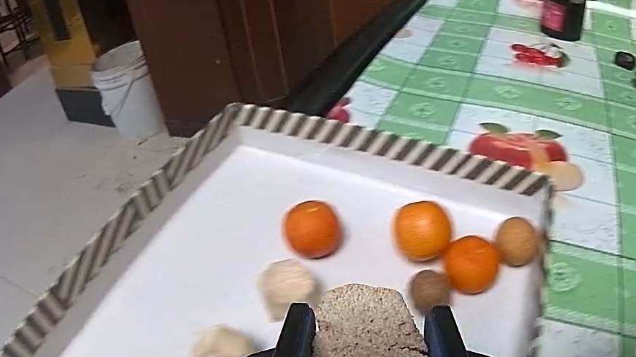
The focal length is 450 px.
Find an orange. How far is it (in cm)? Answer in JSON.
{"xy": [423, 228], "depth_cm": 23.1}
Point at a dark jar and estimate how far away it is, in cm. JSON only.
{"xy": [563, 7], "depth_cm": 46.0}
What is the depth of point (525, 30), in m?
0.511
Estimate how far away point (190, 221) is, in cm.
26.9
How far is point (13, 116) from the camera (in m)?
2.178
